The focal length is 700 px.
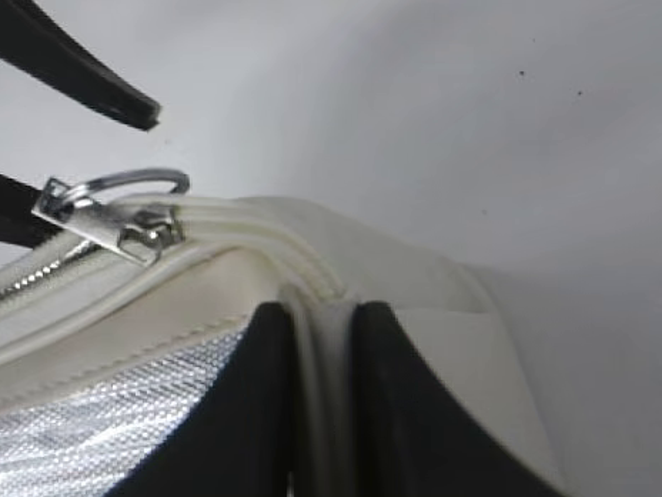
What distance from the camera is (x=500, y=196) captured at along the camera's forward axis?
0.20m

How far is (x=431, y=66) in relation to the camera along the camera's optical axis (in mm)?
217

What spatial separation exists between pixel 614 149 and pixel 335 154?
8.5 cm

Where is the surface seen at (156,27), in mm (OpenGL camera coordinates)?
(-68, 86, -270)

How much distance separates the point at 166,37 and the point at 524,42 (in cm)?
13.8

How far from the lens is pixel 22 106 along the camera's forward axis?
301 mm

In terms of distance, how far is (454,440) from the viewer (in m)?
0.08

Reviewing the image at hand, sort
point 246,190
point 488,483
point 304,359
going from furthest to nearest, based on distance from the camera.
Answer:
point 246,190
point 304,359
point 488,483

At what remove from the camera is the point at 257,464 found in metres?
0.08

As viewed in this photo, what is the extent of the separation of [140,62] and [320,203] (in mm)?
101

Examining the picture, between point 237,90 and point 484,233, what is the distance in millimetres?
105

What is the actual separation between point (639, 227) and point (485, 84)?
6.0 centimetres

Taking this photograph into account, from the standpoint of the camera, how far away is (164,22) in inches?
10.57

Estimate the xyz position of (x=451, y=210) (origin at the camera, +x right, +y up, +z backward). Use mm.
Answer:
(36, 11, -209)

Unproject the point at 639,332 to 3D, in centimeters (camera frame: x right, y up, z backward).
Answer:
(8.0, -2.1, -18.3)

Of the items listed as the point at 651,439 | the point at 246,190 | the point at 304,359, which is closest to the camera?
the point at 304,359

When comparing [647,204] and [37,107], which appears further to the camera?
[37,107]

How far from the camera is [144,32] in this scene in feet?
0.90

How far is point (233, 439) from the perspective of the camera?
80 mm

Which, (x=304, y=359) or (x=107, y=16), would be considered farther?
(x=107, y=16)

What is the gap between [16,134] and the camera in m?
0.30

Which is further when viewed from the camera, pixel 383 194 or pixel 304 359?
pixel 383 194

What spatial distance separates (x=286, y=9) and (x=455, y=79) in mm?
70
